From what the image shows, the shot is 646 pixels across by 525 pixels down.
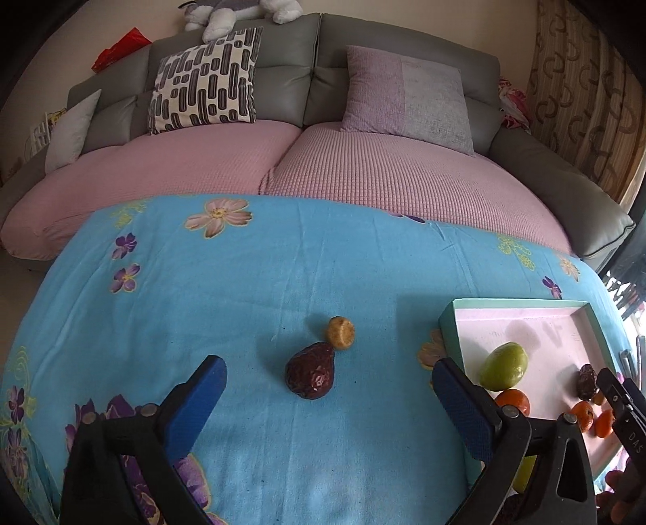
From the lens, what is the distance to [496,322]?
0.708 feet

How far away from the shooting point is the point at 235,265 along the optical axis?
0.24 meters

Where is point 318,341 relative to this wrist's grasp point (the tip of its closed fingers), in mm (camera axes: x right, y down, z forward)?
(-7, 10, 65)

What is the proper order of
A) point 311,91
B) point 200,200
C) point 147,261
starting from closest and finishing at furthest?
point 147,261 → point 200,200 → point 311,91

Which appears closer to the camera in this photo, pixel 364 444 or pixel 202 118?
pixel 364 444

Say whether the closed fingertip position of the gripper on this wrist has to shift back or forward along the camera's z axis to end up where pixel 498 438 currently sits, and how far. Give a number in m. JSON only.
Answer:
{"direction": "back", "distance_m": 0.077}

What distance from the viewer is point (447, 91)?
0.51 meters

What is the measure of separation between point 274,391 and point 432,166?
511 mm

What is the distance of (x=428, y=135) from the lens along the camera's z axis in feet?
1.81

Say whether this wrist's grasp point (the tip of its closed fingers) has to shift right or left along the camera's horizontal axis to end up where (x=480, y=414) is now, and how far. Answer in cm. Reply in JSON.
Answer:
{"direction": "right", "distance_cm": 5.2}

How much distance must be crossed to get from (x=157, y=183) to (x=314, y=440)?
1.597ft

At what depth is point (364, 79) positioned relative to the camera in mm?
528

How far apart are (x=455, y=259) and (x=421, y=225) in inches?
2.77

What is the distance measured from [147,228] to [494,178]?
728mm

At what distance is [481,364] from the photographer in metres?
0.18

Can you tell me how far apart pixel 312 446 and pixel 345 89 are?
89.9 cm

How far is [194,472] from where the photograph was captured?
0.11 m

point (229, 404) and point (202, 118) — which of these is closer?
point (229, 404)

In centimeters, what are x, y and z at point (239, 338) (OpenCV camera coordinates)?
(-7.1, 4.3, 18.9)

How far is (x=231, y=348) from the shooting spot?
0.599 ft

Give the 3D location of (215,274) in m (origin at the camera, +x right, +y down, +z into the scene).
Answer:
(-0.110, -0.011, 0.226)

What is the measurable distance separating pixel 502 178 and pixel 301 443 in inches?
28.24

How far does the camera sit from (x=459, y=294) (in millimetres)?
239

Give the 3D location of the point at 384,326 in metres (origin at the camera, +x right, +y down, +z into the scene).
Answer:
(0.050, 0.036, 0.210)

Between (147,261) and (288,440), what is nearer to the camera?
(288,440)

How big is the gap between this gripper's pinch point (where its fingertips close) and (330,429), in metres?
0.07

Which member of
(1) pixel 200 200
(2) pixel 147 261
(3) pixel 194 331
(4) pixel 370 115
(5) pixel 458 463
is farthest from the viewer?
(4) pixel 370 115
